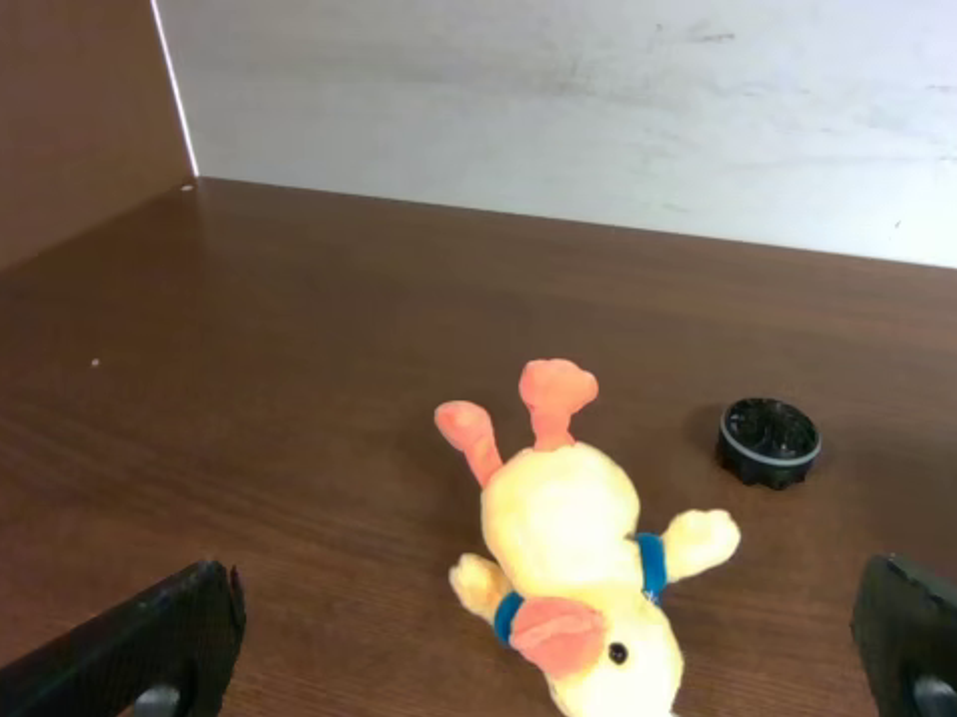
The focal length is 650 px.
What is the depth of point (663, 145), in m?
0.578
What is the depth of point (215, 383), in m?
0.405
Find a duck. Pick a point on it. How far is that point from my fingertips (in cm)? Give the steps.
Where the fingertips would meet: at (547, 592), depth ≈ 9.5 cm
Duck: at (571, 551), depth ≈ 24.5 cm
Forward = object depth - fingertip depth = 24.5 - 9.5 = 15.0 cm
Right of the fingertips ≈ 0.7 cm
Down from the fingertips ≈ 3.8 cm
Straight-line distance = √(forward² + right² + down²) = √(15.0² + 0.7² + 3.8²) = 15.5 cm
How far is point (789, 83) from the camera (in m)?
0.528
